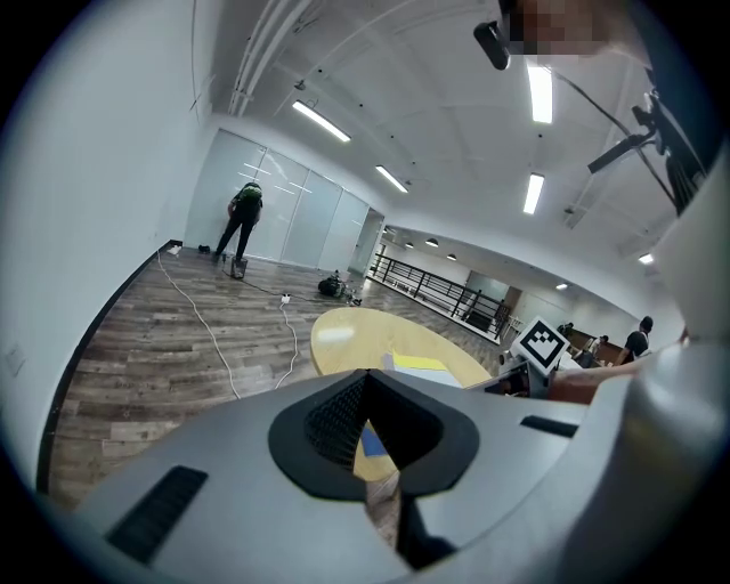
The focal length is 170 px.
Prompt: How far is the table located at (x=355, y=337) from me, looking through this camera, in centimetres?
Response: approximately 45.8 cm

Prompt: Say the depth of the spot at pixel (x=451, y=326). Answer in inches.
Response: approximately 147.4 in

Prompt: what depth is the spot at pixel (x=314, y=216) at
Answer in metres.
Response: approximately 4.081 m

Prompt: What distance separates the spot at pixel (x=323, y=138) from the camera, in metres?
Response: approximately 3.280 m

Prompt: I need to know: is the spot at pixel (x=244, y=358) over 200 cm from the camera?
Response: no

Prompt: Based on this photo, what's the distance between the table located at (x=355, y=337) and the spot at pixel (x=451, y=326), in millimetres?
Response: approximately 3927 mm

